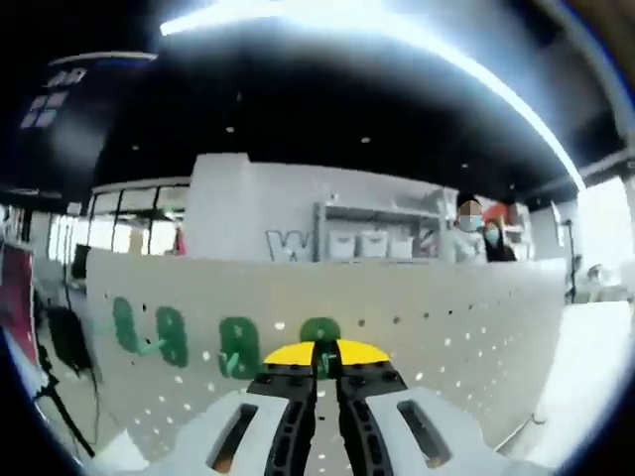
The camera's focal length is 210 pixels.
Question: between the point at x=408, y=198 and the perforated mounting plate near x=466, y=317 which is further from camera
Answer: The point at x=408, y=198 lies farther out.

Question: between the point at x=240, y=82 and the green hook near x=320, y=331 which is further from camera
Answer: The point at x=240, y=82 lies farther out.

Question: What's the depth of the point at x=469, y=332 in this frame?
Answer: Approximately 13.8 cm.

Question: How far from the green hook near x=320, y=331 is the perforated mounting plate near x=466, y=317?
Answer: Roughly 12.5 cm in a straight line.

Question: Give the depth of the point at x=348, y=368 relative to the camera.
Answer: Roughly 7.3 cm.

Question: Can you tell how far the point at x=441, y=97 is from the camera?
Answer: 154.0 cm.

